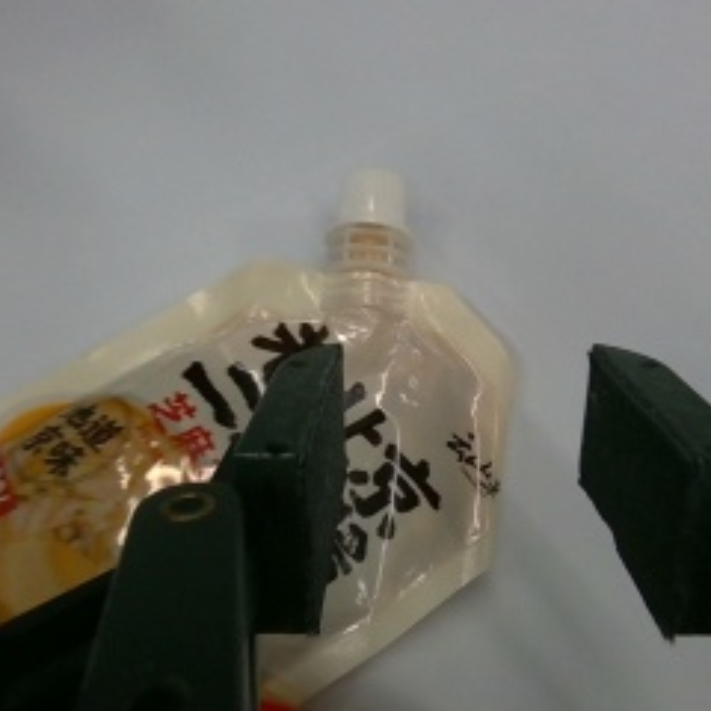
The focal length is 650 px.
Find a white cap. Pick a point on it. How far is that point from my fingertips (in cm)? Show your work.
Where the fingertips would meet: at (461, 392), depth ≈ 11.2 cm
White cap: at (368, 197), depth ≈ 16.2 cm
Ahead = object depth - fingertip depth = 16.2 - 11.2 = 5.0 cm
Right of the fingertips ≈ -1.9 cm
Down from the fingertips ≈ -4.6 cm
Straight-line distance = sqrt(ahead^2 + right^2 + down^2) = sqrt(5.0^2 + (-1.9)^2 + (-4.6)^2) = 7.1 cm
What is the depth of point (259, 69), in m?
0.210
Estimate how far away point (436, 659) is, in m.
0.133
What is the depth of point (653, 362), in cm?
9.1
